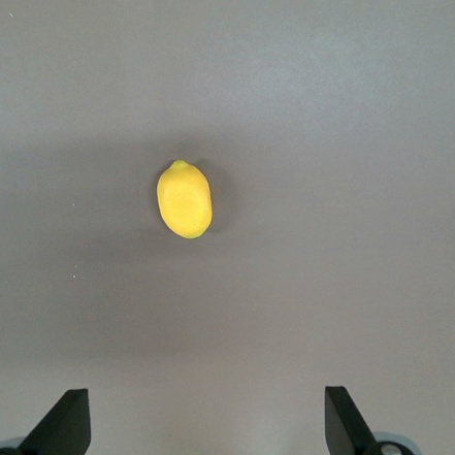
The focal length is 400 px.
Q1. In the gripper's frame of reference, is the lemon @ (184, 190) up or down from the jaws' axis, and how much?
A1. up 92 millimetres

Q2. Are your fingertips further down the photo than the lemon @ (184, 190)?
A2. yes

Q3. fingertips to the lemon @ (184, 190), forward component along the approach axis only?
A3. 294 millimetres

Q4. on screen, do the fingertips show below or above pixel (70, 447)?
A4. above

